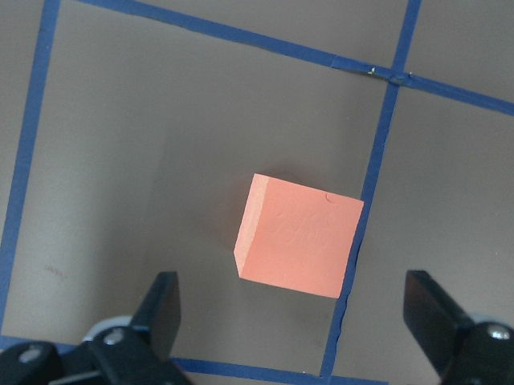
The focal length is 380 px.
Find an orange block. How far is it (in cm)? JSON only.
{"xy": [297, 230], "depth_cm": 21.7}
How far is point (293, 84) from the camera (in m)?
0.270
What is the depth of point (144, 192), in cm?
26.2
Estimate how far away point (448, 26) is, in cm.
28.3
